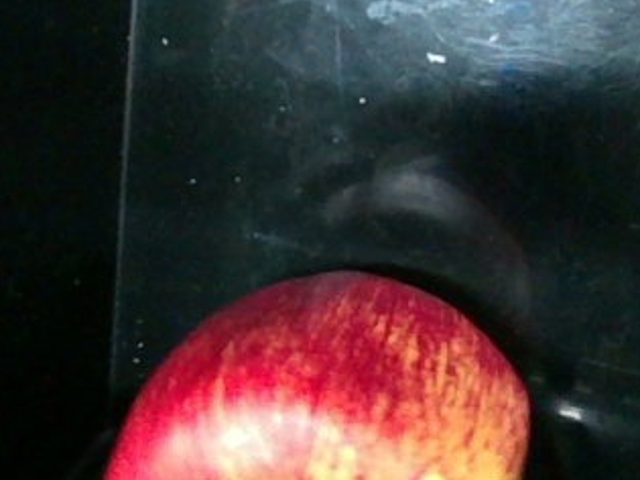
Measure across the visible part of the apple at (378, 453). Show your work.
Actual span: about 6.4 cm
Edges: (114, 453), (525, 453)
Apparent span = 525 - 114 = 411 px
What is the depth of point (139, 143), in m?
0.170
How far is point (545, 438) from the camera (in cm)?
16.9
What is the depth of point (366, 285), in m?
0.139
